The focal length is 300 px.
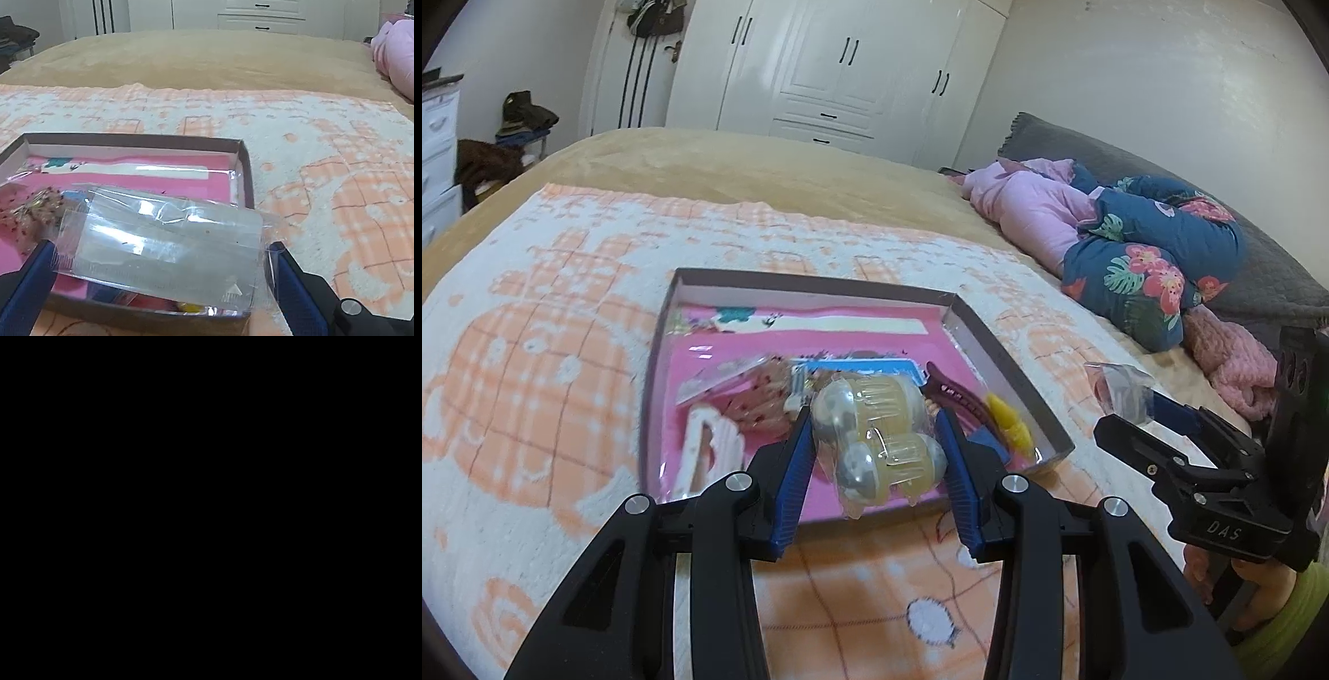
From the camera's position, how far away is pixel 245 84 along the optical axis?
0.669 metres

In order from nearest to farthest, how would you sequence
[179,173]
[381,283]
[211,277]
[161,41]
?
[211,277] < [381,283] < [179,173] < [161,41]

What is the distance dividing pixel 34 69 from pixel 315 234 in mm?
1005

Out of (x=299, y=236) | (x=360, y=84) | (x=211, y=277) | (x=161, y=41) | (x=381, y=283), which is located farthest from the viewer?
(x=161, y=41)

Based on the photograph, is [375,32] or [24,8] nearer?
[24,8]

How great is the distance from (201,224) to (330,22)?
2.847 metres

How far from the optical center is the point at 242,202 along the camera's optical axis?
297 millimetres

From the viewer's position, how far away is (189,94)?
1.886 feet

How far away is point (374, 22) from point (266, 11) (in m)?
1.090

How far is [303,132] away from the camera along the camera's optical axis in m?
0.441

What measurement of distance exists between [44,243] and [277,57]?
3.316ft

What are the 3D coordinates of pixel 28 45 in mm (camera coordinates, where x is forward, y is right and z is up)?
(1913, -1395, 999)

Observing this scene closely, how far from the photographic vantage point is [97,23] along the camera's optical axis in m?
2.901

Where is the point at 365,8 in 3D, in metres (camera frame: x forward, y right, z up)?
(2.206, 1.554, 1.469)

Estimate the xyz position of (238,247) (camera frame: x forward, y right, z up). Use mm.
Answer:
(111, 13, -30)

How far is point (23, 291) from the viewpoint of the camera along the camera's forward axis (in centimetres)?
7.2

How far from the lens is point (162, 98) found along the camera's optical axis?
54.6 cm

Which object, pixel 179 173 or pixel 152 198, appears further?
pixel 179 173

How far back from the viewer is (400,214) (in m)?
0.287

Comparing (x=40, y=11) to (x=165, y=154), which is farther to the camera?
(x=40, y=11)

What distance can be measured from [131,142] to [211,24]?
242.1 cm

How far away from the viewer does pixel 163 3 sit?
233.7 centimetres

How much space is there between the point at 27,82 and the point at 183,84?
465 mm
